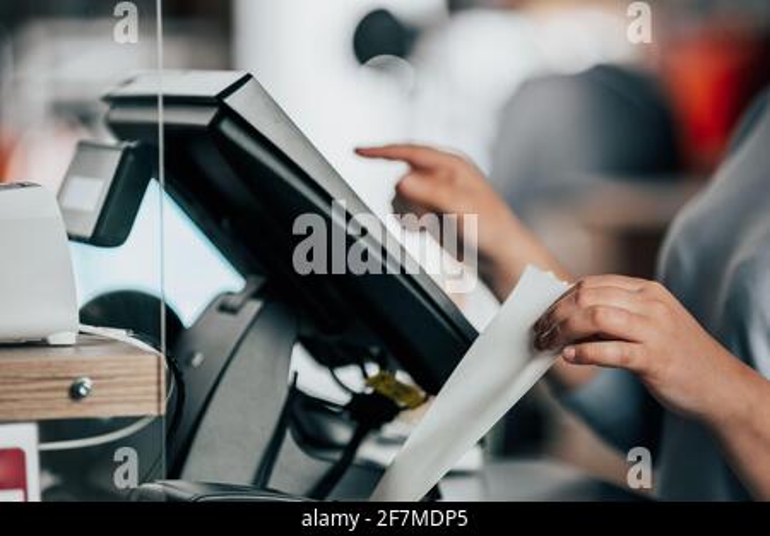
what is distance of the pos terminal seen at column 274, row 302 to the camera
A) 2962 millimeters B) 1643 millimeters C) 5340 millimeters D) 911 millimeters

B)

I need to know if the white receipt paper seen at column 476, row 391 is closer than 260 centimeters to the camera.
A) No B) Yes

B)

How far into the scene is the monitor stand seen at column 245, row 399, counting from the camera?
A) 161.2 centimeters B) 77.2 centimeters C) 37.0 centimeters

A)

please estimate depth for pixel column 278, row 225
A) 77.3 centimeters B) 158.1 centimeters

B)

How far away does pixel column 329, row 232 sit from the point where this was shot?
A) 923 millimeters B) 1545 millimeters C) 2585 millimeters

B)

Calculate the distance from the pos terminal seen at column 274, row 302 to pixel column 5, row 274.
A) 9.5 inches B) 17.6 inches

A)

